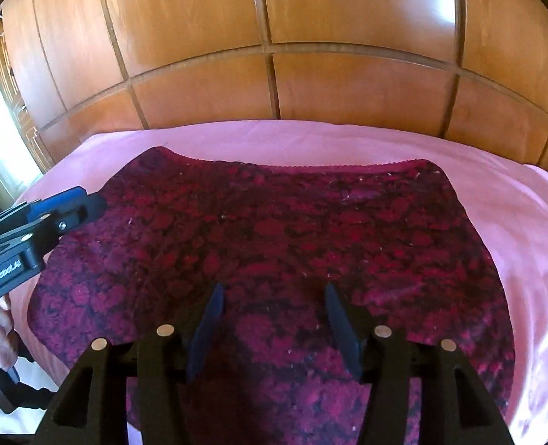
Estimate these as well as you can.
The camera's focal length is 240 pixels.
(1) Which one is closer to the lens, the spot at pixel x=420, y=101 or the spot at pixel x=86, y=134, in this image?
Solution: spot at pixel x=420, y=101
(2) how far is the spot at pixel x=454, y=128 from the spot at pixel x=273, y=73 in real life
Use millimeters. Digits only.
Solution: 381
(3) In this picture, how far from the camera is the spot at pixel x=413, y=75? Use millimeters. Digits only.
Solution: 308
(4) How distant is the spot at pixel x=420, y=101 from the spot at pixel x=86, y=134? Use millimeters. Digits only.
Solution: 980
